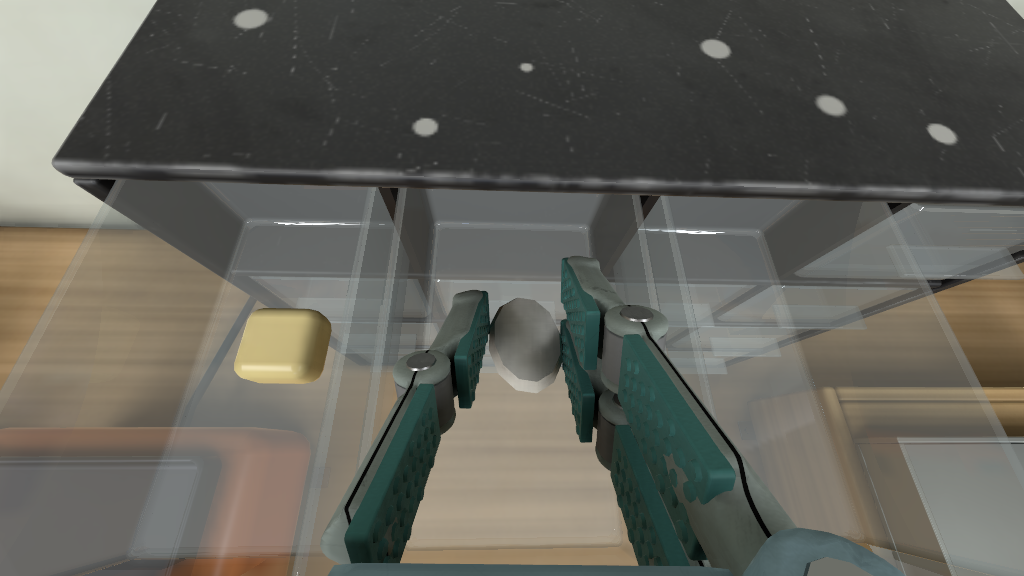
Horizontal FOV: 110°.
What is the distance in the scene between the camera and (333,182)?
0.122 meters

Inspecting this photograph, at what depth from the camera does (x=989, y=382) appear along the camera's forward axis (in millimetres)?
416

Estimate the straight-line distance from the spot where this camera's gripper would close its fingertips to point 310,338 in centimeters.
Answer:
8.8

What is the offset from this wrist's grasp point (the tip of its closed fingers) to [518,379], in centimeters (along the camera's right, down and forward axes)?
(-0.2, 1.8, 0.5)

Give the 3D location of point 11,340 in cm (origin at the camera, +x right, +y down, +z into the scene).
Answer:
(-52.2, 5.5, 38.0)

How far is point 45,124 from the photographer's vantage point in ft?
0.994

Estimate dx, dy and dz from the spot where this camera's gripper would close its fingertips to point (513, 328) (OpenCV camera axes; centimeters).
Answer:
(-0.4, 0.0, 0.8)

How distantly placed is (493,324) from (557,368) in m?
0.030

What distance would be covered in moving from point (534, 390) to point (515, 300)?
0.036 metres

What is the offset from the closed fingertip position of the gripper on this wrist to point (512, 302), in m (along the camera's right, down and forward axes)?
(-0.004, -0.010, 0.016)

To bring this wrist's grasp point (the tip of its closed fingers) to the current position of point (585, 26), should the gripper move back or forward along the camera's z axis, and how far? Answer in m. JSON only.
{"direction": "forward", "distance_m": 0.027}

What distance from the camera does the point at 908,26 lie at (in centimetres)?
16.9

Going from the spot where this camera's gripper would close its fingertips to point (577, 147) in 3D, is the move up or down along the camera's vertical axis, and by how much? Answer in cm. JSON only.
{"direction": "up", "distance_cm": 6.5}

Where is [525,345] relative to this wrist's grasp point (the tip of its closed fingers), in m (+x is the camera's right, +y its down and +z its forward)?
(0.000, 0.006, 0.005)

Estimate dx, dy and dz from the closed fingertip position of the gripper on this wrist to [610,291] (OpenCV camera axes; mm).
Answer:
(24, -15, -24)

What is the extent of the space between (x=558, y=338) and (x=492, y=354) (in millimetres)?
27

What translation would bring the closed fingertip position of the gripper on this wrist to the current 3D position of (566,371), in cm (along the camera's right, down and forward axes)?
(1.5, 1.4, 0.2)

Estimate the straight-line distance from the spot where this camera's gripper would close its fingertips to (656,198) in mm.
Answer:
69

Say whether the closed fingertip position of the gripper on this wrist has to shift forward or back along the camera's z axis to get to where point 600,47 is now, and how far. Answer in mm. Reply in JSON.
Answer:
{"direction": "forward", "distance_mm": 22}

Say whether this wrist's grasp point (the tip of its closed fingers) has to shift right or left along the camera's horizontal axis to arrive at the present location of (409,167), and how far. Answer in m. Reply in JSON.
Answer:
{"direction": "left", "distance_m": 0.039}
